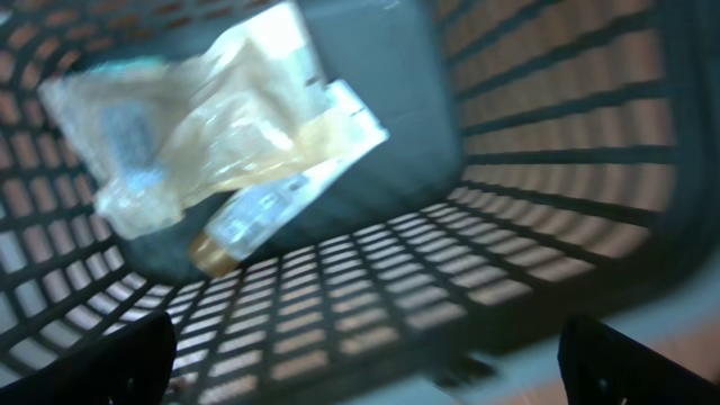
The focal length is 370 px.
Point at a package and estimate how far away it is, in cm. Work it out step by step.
Location: (198, 127)
Opposite edges: (85, 163), (316, 67)
Size in the image = √((316 − 85)² + (163 − 67)²) = 250 px
Actual size ≈ 21.7 cm
Depth = focal length × actual size / size in the image = 370 × 21.7 / 250 = 32.1 cm
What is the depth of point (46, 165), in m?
0.282
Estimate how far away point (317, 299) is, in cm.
25.6
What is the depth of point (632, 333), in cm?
15.8
